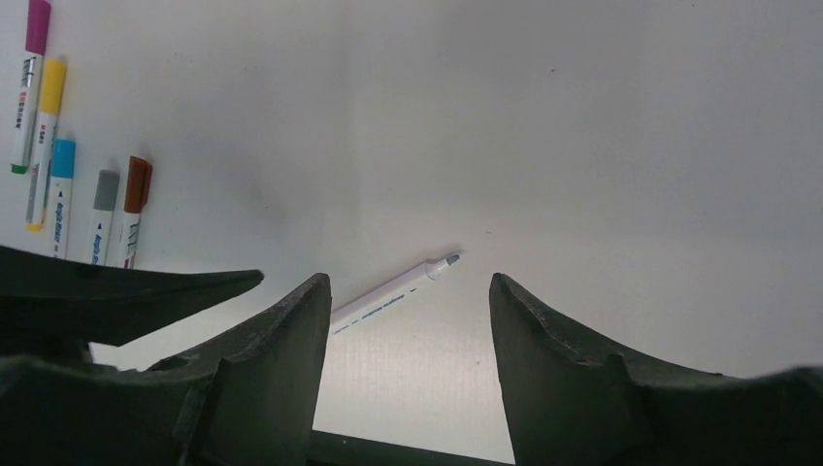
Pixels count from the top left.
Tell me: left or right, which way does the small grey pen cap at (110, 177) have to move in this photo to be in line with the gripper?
right

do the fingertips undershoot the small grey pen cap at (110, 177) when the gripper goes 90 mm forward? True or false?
True.

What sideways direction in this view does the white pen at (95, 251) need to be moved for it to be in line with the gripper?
right

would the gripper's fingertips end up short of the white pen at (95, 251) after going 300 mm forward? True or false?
False.

